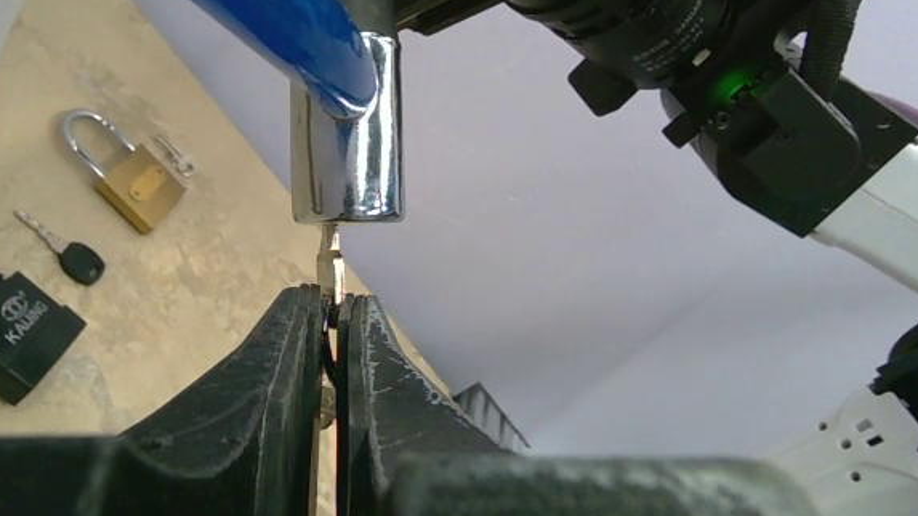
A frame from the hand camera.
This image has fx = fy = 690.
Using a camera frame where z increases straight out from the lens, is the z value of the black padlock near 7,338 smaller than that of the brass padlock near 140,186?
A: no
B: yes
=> B
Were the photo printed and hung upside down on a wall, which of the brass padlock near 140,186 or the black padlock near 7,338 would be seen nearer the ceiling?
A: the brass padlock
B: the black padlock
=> B
